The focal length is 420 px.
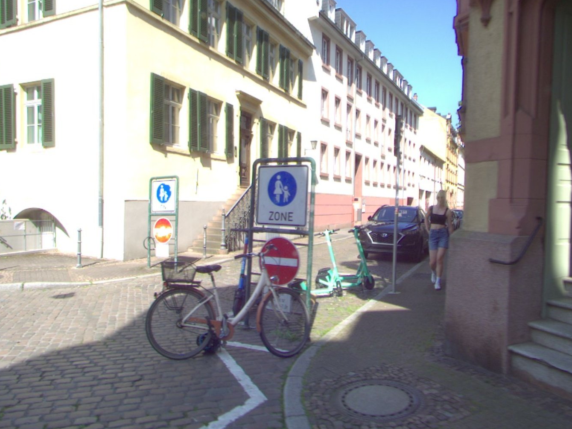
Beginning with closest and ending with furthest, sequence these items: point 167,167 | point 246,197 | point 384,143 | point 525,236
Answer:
point 525,236, point 167,167, point 246,197, point 384,143

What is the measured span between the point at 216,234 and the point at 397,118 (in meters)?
7.70

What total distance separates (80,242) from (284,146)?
1020 centimetres

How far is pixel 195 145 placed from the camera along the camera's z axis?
1318 centimetres

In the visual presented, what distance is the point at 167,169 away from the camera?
12.1 m

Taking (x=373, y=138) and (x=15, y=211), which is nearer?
(x=15, y=211)

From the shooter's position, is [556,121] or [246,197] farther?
[246,197]

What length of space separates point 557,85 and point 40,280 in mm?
8935

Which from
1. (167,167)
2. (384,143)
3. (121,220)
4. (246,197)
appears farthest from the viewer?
(384,143)

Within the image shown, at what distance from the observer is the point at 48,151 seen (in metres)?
11.9

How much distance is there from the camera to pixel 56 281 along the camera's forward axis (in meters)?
8.34

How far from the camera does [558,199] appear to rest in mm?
3670

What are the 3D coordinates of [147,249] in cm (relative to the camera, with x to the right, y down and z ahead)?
(-381, 92, 1147)

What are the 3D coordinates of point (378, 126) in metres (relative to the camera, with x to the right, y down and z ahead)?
(7.20, -6.57, 32.70)

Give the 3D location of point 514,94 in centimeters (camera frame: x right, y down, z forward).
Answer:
(194, -98, 358)

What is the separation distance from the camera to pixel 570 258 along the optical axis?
3731 millimetres

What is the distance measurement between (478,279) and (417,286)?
15.5ft

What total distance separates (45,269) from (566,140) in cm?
978

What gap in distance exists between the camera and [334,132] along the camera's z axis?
25.0m

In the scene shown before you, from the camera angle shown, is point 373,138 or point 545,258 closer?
point 545,258

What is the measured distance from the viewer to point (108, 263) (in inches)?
403

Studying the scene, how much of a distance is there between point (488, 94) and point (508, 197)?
3.05ft

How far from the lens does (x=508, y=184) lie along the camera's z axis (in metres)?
3.63
